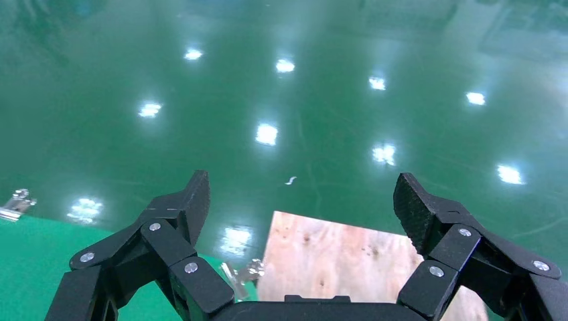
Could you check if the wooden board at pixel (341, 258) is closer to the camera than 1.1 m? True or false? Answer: True
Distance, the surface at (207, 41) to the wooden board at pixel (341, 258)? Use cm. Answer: 78.2 cm
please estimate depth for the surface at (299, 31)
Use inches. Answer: 39.9 in
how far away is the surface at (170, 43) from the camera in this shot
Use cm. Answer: 91.7 cm
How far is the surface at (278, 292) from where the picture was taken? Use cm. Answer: 50.7 cm
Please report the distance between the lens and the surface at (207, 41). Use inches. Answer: 37.0 in
